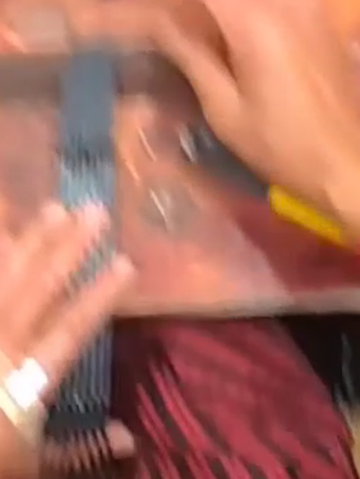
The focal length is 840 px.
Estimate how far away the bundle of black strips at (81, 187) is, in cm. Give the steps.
Edge pixels: (93, 49), (78, 434)
Real size ≈ 21.9 cm
Size in pixels = √((93 − 78)² + (434 − 49)²) = 385 px
Depth = focal length × real size ÷ size in pixels = 840 × 21.9 ÷ 385 = 47.8 cm
